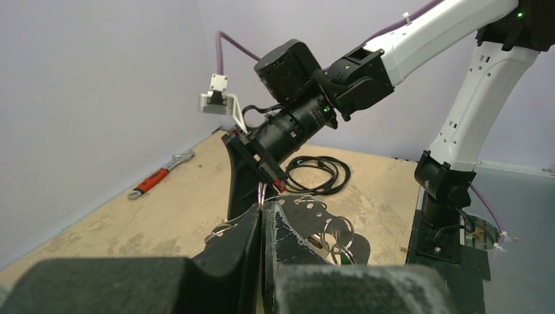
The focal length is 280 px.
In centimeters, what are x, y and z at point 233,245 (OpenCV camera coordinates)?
(-1.6, 2.8, 9.1)

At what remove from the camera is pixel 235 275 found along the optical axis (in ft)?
0.197

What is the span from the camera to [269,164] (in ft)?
1.169

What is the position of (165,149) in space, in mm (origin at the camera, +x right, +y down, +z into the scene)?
(-373, -32, 903)

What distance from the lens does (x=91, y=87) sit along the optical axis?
67.9 centimetres

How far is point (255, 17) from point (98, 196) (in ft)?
2.203

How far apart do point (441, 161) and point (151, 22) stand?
0.806 m

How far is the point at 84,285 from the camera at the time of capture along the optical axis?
3.2 cm

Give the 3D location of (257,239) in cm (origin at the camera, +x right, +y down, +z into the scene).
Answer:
(-1.0, 3.1, 11.0)

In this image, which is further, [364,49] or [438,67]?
[438,67]

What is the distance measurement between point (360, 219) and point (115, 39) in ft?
2.421

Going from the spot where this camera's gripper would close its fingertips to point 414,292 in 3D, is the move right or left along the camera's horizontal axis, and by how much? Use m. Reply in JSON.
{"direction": "right", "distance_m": 0.023}

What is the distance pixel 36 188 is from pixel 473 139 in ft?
2.842

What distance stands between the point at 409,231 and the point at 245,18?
2.451ft

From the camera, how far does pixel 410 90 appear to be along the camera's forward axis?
73.3 centimetres

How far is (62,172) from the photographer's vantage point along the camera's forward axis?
2.144 ft

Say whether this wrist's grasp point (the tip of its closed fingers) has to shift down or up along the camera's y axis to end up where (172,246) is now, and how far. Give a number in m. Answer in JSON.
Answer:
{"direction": "down", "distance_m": 0.154}

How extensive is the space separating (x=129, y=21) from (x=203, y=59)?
0.280 metres

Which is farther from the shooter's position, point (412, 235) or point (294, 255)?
point (412, 235)

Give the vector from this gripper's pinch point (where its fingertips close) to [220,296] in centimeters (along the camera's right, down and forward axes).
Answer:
(-0.2, -0.2, -10.2)

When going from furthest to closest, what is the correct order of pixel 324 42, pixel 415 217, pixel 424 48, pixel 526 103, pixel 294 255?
1. pixel 324 42
2. pixel 526 103
3. pixel 415 217
4. pixel 424 48
5. pixel 294 255

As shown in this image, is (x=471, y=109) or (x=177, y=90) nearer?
(x=471, y=109)

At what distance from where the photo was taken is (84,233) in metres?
0.628

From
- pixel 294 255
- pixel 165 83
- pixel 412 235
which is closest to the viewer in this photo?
pixel 294 255

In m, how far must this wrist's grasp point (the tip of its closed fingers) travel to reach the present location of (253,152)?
0.211

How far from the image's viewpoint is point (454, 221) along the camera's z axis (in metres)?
0.504

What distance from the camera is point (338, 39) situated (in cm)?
75.9
